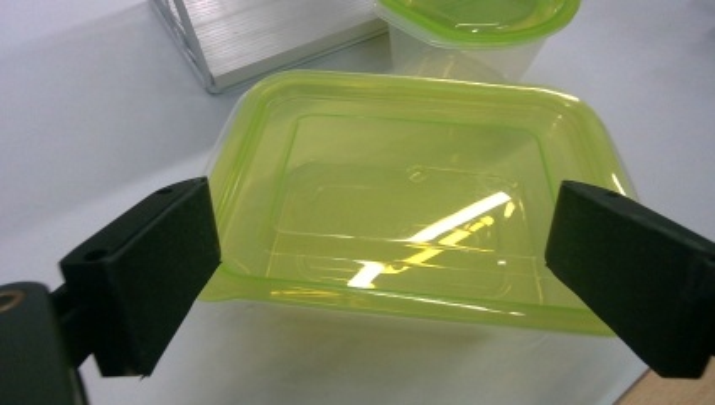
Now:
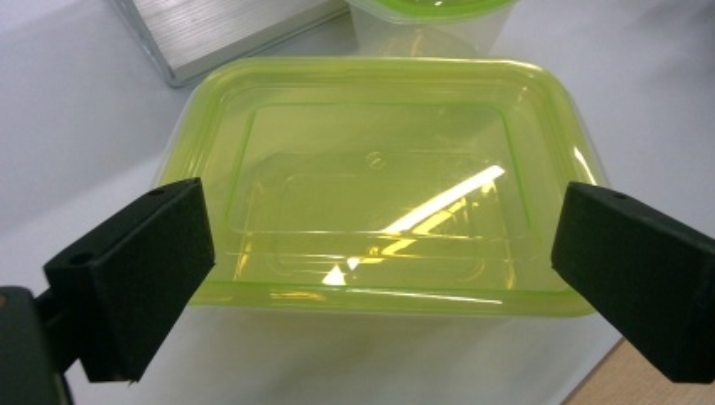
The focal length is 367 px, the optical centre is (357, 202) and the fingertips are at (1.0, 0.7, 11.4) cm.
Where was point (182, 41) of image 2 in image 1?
[223, 51]
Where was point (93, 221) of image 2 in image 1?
[108, 218]
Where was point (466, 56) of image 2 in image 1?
[500, 82]
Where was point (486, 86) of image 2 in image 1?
[522, 112]
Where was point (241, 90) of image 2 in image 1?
[285, 99]
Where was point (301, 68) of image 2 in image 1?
[342, 82]
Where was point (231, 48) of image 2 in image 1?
[271, 60]
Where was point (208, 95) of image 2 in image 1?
[255, 101]
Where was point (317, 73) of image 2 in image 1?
[358, 88]
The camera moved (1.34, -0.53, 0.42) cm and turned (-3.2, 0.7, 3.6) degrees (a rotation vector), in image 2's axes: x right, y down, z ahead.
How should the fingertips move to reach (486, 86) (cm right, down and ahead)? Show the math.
In image 1: (522, 112)
Lens distortion: small
With the camera's turn undone = (522, 112) rotated by (3.2, -0.7, -3.6) degrees = (513, 80)
Shift in x = 513 − 486 = 27 px
Pixels from centre = 513 − 357 = 156 px
Depth = (focal length × move right − pixels from centre × move ahead) / shift = (367 × 1.34 − 156 × 0.42) / 27 = (491.78 − 65.52) / 27 = 426.26 / 27 = 15.8 cm
Right of the camera = (x − centre x) × depth / focal length = (486 − 357) × 15.8 / 367 = 5.6 cm
Down from the camera = (y − centre y) × depth / focal length = (86 − 202) × 15.8 / 367 = -5.0 cm
Offset = (right, down, depth) − fingertips = (5.6, -5.0, 15.8) − (1.0, 0.7, 11.4) = (4.6, -5.7, 4.4) cm
If I closed now, would that point be between the fingertips? no
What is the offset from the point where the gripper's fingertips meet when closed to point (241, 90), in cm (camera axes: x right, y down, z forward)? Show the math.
In image 1: (285, 99)
Lens distortion: small
With the camera's turn undone = (285, 99) rotated by (3.2, -0.7, -3.6) degrees = (272, 81)
Shift in x = 272 − 241 = 31 px
Pixels from centre = 272 − 357 = -85 px
Depth = (focal length × move right − pixels from centre × move ahead) / shift = (367 × 1.34 − (-85) × 0.42) / 31 = (491.78 − (-35.7)) / 31 = 527.48 / 31 = 17.0 cm
Right of the camera = (x − centre x) × depth / focal length = (241 − 357) × 17.0 / 367 = -5.4 cm
Down from the camera = (y − centre y) × depth / focal length = (90 − 202) × 17.0 / 367 = -5.2 cm
Offset = (right, down, depth) − fingertips = (-5.4, -5.2, 17.0) − (1.0, 0.7, 11.4) = (-6.4, -5.9, 5.6) cm
If I closed now, would that point be between the fingertips? no
